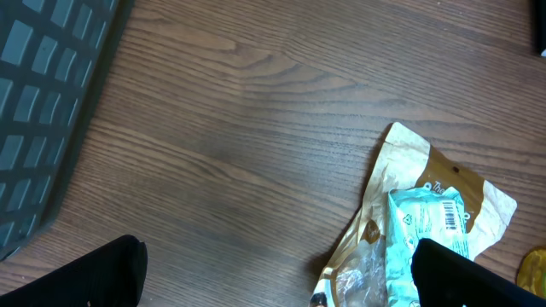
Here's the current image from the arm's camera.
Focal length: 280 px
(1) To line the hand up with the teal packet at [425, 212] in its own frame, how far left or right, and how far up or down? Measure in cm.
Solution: right: 13.1 centimetres, then down: 7.7 centimetres
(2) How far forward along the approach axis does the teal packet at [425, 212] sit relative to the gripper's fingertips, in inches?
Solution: approx. 4.8 inches
